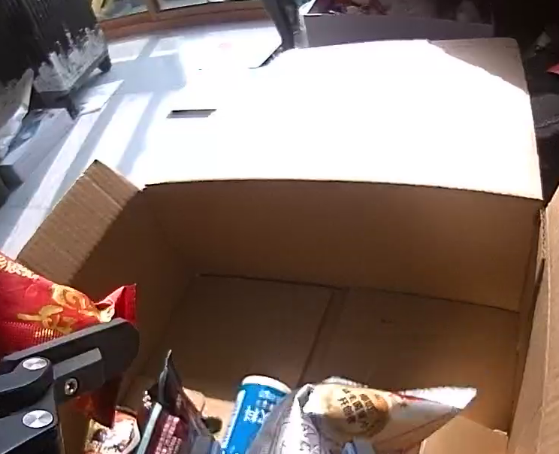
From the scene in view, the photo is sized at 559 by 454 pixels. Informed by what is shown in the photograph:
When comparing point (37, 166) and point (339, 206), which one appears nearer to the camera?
point (339, 206)

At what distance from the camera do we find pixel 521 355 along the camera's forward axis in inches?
8.15

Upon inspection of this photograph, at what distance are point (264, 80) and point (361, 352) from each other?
24.0 centimetres

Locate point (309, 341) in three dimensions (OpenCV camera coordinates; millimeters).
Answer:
(17, 66, 263)

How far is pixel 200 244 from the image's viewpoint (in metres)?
0.305

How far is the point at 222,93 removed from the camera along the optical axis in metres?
1.368

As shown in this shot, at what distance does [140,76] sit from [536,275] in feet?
5.493

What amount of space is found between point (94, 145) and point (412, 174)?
1.292 m

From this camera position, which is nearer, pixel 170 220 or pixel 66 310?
pixel 66 310

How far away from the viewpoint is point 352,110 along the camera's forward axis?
0.292 meters

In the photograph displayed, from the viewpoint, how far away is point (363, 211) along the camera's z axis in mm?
239

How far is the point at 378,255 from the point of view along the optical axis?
0.257 metres

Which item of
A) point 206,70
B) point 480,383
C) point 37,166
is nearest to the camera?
point 480,383

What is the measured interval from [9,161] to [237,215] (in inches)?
50.65

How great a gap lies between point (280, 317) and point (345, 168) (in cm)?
10.2

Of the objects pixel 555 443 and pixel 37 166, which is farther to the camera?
pixel 37 166

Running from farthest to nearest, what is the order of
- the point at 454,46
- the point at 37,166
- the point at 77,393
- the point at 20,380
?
the point at 37,166
the point at 454,46
the point at 77,393
the point at 20,380

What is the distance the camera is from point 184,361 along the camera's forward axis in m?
0.279

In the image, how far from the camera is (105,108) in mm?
1495

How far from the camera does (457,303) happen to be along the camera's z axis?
25.6 centimetres

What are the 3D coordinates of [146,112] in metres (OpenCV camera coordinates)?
(-0.410, -0.374, 1.395)

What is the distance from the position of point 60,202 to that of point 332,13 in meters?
0.404

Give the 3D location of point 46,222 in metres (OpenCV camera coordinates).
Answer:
(-0.129, -0.008, 0.235)
